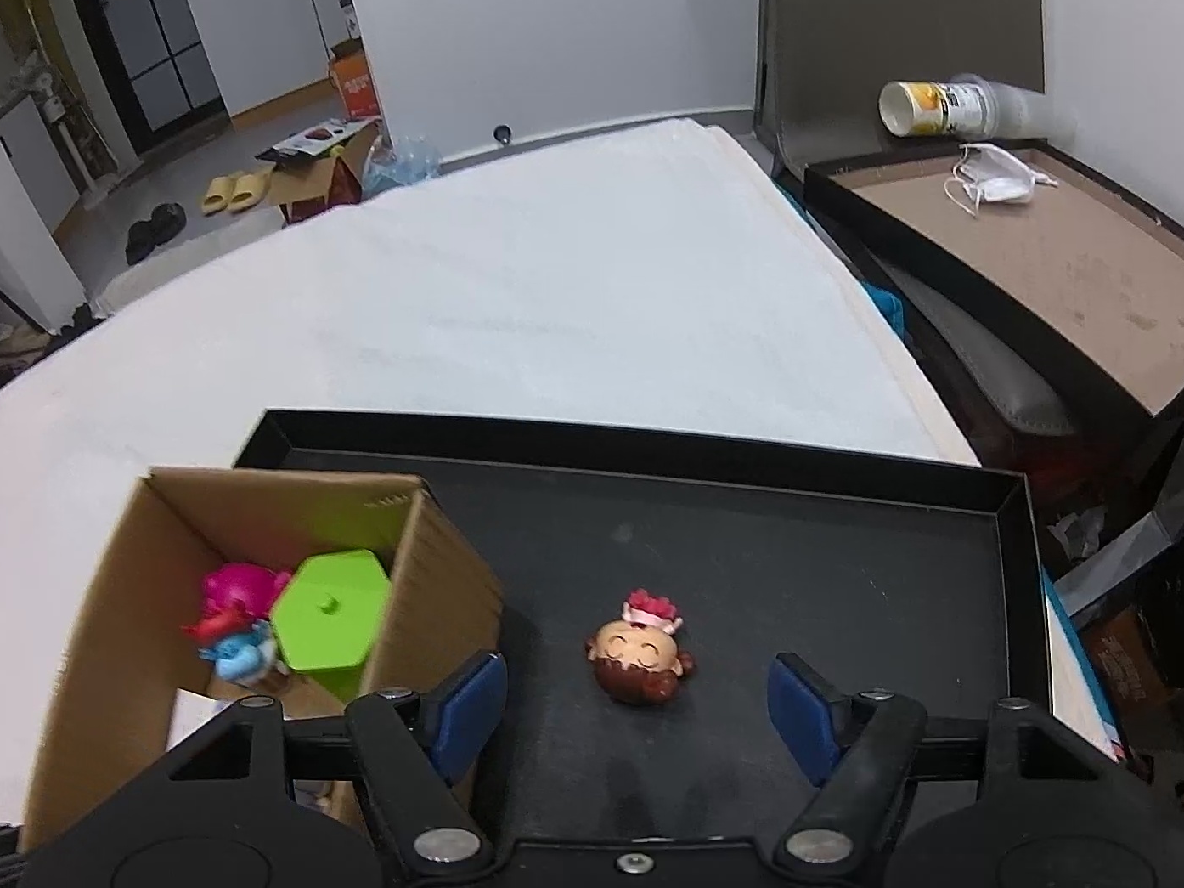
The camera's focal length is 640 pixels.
Q: Does the small doll head figurine at (639,661) stretch wider than 9 centimeters?
(1) No
(2) Yes
A: 1
Q: Quick one: depth of the black tray at (893,573)?
(1) 26.1 centimeters
(2) 13.1 centimeters
A: 1
Q: From this vantage point, how far off is the brown cardboard box at (190,519)?
(1) 23.0 centimeters
(2) 32.7 centimeters
A: 1
Q: Estimate, in the real 3D scene, the distance from the small doll head figurine at (639,661) to the small cardboard box at (351,74).
(1) 423.0 centimeters
(2) 198.0 centimeters
A: 2
Q: How far back from the lens is the small cardboard box at (351,74)?
(1) 277.4 centimeters
(2) 36.1 centimeters
(3) 71.2 centimeters
(4) 140.5 centimeters
A: 4
